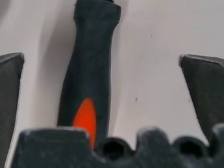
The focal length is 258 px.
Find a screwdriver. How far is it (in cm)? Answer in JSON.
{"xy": [88, 75], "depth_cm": 11.9}
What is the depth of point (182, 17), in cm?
13.8
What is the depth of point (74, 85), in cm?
11.9
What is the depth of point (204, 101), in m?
0.085
